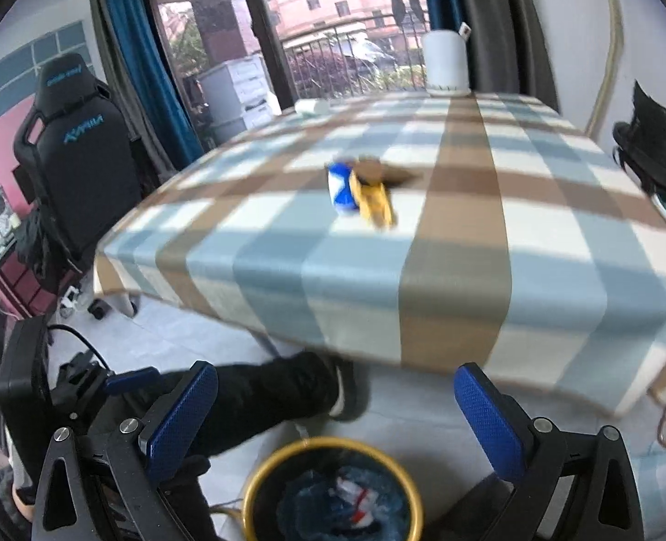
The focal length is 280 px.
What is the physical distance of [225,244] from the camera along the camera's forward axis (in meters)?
0.233

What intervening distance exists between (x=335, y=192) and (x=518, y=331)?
182mm

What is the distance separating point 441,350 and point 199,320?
3.198ft

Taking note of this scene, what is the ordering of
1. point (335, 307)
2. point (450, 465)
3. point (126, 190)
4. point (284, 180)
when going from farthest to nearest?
point (126, 190)
point (450, 465)
point (284, 180)
point (335, 307)

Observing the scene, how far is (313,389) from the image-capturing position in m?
0.535

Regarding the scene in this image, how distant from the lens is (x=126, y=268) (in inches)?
12.78

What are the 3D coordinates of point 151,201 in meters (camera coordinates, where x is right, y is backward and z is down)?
(-0.341, -0.445, -0.132)

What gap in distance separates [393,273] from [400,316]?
0.093 feet

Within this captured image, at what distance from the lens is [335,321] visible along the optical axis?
0.197m

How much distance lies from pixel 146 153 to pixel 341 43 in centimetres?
242.9

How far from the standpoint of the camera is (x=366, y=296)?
0.549ft

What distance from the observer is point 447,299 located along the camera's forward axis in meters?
0.145

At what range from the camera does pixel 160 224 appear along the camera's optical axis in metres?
0.330

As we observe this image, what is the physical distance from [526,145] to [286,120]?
58.3cm

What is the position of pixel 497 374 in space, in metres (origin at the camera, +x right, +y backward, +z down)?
(0.119, -0.171, 0.074)

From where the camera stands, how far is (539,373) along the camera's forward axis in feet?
0.502

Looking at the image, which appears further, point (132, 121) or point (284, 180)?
point (132, 121)

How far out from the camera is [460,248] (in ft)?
0.528

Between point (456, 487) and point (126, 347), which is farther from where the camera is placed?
point (126, 347)

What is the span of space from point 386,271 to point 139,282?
35.1cm

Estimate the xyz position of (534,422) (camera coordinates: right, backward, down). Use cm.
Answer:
(6.3, -6.2, 4.7)

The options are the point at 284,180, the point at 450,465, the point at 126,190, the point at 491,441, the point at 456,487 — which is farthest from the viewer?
the point at 126,190

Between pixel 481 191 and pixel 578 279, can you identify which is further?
pixel 481 191
